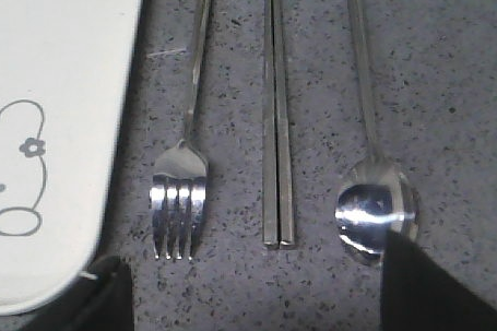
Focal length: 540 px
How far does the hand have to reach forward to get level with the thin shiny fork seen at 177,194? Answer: 12.0 cm
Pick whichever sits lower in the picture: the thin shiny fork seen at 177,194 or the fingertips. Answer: the fingertips
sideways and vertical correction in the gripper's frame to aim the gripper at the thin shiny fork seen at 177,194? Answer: 3.6 cm to the left; 3.5 cm down
